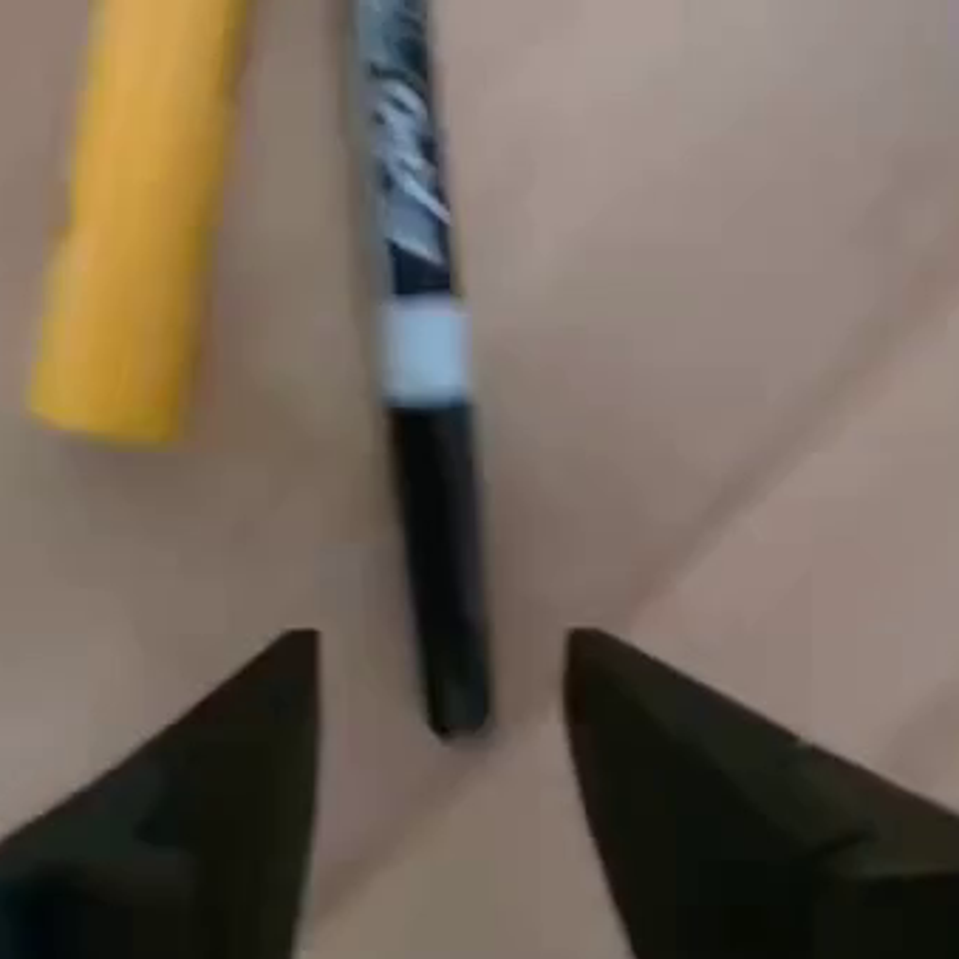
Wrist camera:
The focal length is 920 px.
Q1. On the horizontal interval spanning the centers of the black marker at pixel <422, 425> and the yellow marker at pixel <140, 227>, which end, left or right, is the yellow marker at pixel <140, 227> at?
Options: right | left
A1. left

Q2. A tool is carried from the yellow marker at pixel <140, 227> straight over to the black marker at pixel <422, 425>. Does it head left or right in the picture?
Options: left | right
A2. right

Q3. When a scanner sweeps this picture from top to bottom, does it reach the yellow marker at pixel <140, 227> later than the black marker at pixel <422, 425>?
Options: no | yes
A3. no

